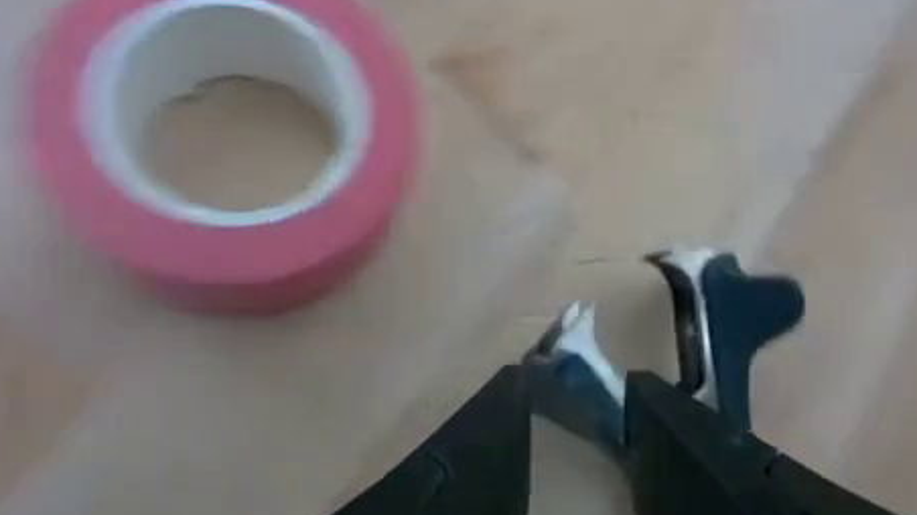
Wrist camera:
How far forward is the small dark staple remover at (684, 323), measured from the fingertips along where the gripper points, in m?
0.029 m

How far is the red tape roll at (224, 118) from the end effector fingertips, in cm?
9.0 cm

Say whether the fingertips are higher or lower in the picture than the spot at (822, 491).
higher

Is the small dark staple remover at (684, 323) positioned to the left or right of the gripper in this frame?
right

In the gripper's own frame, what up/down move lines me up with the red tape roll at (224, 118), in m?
up 0.041 m

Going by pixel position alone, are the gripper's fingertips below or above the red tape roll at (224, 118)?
below

